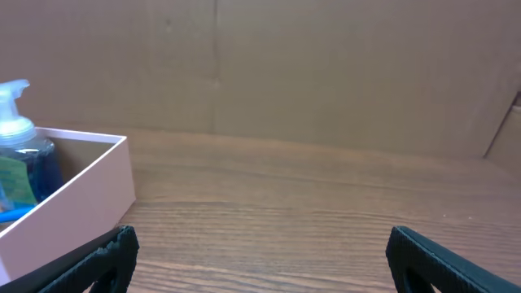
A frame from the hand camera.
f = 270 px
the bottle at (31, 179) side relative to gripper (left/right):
left
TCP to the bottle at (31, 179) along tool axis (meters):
0.191
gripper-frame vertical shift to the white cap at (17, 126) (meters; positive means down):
0.033
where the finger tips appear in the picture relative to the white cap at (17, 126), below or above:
below
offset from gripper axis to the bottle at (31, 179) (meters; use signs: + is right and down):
[-0.270, 0.094]
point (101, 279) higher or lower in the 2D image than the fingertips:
lower
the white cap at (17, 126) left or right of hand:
left
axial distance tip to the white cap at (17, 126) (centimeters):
20.5
